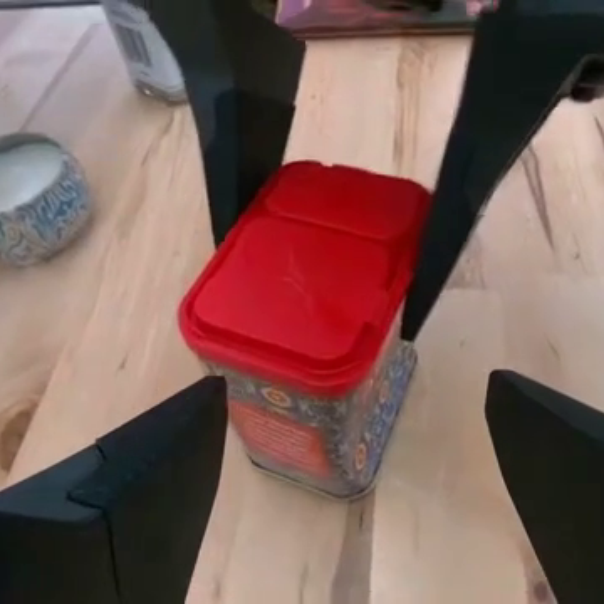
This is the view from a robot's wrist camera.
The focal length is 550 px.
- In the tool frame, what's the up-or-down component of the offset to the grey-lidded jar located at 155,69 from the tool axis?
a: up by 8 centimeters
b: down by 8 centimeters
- a
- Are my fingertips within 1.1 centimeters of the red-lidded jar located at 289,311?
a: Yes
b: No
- b
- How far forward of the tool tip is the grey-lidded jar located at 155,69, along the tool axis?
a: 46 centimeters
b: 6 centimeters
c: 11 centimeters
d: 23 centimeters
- d
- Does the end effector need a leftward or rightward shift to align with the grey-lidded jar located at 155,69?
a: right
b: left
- b
